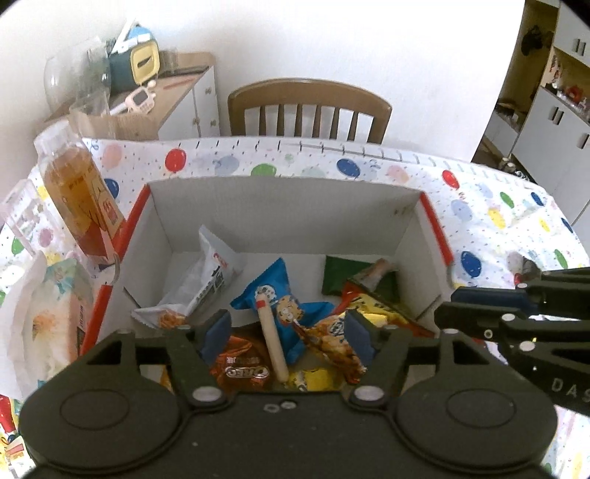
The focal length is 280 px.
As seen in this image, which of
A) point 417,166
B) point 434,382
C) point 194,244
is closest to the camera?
point 434,382

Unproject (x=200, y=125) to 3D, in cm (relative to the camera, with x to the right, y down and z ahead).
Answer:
(-28.0, -39.3, 76.7)

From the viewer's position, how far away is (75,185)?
0.207 meters

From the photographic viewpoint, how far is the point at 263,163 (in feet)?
1.399

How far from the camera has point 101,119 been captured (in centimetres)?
37.2

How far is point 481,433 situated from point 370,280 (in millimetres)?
239

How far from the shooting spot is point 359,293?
0.248 m

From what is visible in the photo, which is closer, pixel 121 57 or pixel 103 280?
pixel 103 280

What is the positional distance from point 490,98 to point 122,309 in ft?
4.875

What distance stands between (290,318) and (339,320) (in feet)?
0.150

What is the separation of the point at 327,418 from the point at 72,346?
225 millimetres

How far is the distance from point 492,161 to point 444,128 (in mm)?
1598

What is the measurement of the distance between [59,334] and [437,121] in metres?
1.390

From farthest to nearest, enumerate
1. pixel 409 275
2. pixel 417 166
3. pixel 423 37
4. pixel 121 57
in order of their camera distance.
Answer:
pixel 423 37 → pixel 121 57 → pixel 417 166 → pixel 409 275

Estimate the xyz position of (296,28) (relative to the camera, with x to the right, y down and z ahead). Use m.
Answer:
(0.024, -0.798, 0.745)

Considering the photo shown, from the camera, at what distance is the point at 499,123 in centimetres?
192.9

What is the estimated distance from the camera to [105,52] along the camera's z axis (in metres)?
0.464

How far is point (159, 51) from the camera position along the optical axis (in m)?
0.738

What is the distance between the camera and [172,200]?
0.253 metres

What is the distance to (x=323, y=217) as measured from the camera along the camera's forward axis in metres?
0.276

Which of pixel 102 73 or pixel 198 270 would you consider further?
pixel 102 73

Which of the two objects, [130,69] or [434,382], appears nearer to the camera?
[434,382]

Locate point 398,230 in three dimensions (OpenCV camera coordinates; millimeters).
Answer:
(119, -23, 288)
